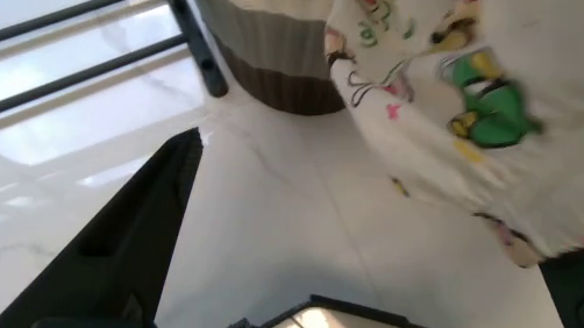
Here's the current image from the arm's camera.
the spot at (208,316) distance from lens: 63.9 cm
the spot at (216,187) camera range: 70.1 cm
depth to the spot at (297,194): 70.9 cm
